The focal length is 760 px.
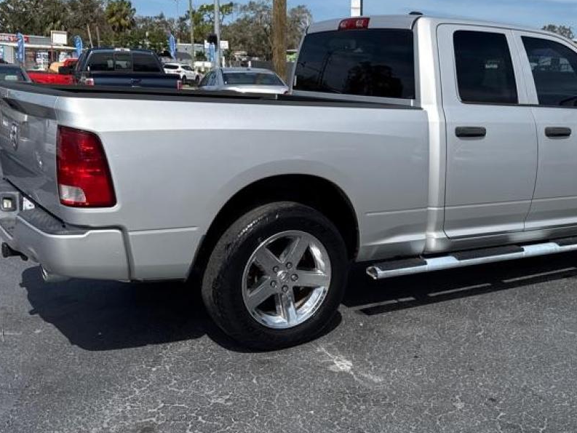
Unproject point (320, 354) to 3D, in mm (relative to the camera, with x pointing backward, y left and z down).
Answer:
(-4365, -187, 792)

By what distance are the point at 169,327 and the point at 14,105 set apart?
159 centimetres

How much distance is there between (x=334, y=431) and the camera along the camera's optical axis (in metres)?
3.47

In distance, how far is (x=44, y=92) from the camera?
14.1ft

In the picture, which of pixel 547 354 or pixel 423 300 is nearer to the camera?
pixel 547 354

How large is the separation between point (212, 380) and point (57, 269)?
959 millimetres

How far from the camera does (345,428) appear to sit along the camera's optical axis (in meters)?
3.50

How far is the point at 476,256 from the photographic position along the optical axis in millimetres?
4892

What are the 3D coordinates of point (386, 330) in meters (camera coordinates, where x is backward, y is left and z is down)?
(-4.72, -0.62, 0.71)

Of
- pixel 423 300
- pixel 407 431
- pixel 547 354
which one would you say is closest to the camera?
pixel 407 431

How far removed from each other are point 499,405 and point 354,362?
2.91 feet

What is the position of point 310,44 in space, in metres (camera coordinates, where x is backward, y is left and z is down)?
(-5.95, -0.18, -1.35)

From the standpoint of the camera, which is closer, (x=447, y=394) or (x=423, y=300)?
(x=447, y=394)

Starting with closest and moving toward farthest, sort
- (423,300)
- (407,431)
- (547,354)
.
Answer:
(407,431), (547,354), (423,300)

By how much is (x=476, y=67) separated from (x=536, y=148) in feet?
2.30

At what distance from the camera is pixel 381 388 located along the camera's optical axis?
153 inches

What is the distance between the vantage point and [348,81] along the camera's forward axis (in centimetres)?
542

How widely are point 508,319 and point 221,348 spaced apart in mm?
1852

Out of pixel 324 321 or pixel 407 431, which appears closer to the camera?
pixel 407 431

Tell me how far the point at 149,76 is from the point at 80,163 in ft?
36.3

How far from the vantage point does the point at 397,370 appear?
4110 millimetres

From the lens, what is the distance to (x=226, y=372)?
4.14 metres

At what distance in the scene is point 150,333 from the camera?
15.5 ft
